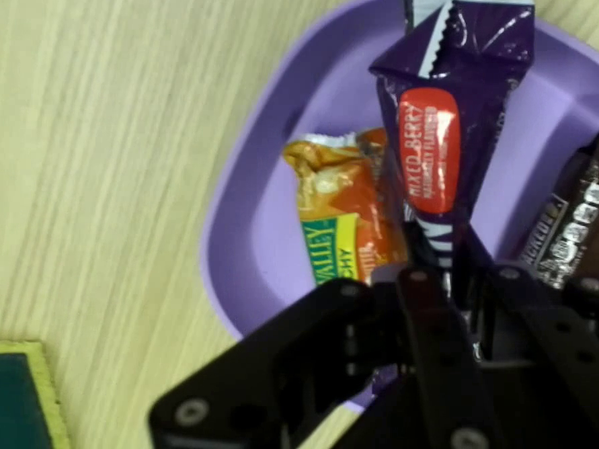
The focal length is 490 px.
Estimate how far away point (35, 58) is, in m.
0.222
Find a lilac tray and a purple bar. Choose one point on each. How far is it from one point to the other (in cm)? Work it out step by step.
Lilac tray: pixel (249, 199), depth ~ 22.8 cm
Purple bar: pixel (476, 113), depth ~ 13.5 cm
Gap in the image plane ~ 8.4 cm
Depth gap = 22.8 - 13.5 = 9.3 cm
Distance = sqrt(gap in the image plane**2 + depth gap**2) = sqrt(8.4**2 + 9.3**2) = 12.5 cm
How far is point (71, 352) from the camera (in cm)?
27.5
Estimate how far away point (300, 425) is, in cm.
10.5
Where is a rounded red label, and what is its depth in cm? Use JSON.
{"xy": [429, 149], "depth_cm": 13.9}
